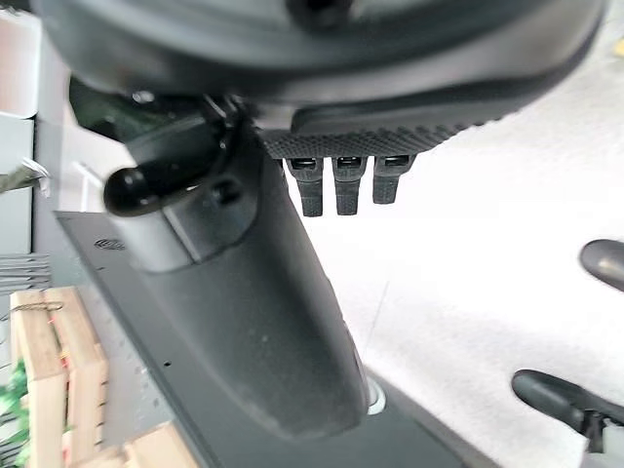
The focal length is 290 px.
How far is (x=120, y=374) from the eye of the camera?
0.659 meters

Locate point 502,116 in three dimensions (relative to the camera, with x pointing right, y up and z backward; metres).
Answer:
(0.039, 0.026, -0.060)

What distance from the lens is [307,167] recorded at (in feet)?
0.429

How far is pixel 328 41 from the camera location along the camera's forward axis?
44 mm

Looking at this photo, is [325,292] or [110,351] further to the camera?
[110,351]

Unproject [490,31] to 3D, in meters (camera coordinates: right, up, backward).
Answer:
(0.026, 0.031, -0.043)

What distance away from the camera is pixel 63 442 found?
0.670 m

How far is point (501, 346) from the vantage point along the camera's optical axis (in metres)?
0.534

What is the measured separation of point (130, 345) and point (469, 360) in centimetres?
69.1

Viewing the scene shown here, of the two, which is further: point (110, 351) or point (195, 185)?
point (110, 351)

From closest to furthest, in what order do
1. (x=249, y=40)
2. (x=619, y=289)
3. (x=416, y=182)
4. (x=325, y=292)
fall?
(x=249, y=40) → (x=325, y=292) → (x=619, y=289) → (x=416, y=182)

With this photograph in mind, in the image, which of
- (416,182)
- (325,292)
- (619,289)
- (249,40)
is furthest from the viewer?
(416,182)

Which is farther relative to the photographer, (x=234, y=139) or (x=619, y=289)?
(x=619, y=289)

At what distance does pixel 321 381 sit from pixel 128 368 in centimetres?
71.6

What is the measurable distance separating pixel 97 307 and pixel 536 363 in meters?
1.000

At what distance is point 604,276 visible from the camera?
1.409 ft

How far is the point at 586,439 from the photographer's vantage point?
1.458 ft

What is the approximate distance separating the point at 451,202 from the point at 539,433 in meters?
0.433

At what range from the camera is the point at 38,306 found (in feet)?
2.790

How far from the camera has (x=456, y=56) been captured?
4.6cm

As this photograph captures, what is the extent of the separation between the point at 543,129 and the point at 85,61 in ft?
2.078

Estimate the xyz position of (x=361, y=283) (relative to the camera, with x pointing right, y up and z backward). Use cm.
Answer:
(12.6, -10.1, -72.0)
